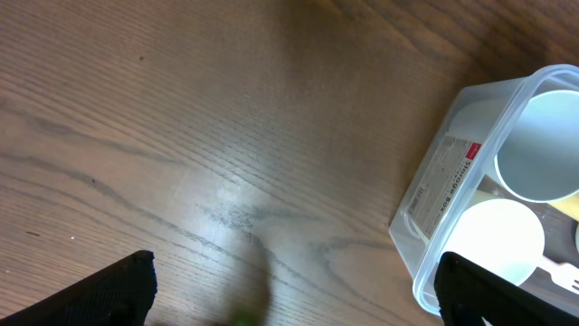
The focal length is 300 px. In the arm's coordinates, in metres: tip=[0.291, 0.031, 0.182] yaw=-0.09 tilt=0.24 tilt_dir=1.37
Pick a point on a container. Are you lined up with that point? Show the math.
Container: pixel (457, 163)
Going straight down, the gripper lands at: (285, 155)
Gap right in the picture ≈ 0.128 m
Gap up in the picture ≈ 0.009 m, after correcting for the viewing angle (in raw pixels, the point is below the landing spot)
Picture right, in the arm's axes = (cos(yaw), sin(yaw)) = (cos(-0.09), sin(-0.09)) = (0.996, -0.090)
Picture up, in the arm's axes = (-sin(yaw), cos(yaw)) = (0.090, 0.996)
Move = gap right × picture right + gap up × picture up = 0.128 × (0.996, -0.090) + 0.009 × (0.090, 0.996) = (0.128, -0.003) m
Target = tip + move = (0.291, 0.031) + (0.128, -0.003) = (0.419, 0.028) m
Distance to move = √(0.128² + (-0.003)²) = 0.128 m
Lined up (within 0.02 m)? 0.128 ≥ 0.02, so no
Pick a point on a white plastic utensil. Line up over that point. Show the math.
White plastic utensil: pixel (564, 272)
Going straight down, the gripper lands at: (285, 155)
Gap right in the picture ≈ 0.295 m
Gap up in the picture ≈ -0.120 m
Picture right, in the arm's axes = (cos(yaw), sin(yaw)) = (cos(-0.09), sin(-0.09)) = (0.996, -0.090)
Picture up, in the arm's axes = (-sin(yaw), cos(yaw)) = (0.090, 0.996)
Move = gap right × picture right + gap up × picture up = 0.295 × (0.996, -0.090) + (-0.120) × (0.090, 0.996) = (0.283, -0.146) m
Target = tip + move = (0.291, 0.031) + (0.283, -0.146) = (0.574, -0.115) m
Distance to move = √(0.283² + (-0.146)²) = 0.318 m
Lined up to begin with (within 0.02 m)? 0.318 ≥ 0.02, so no
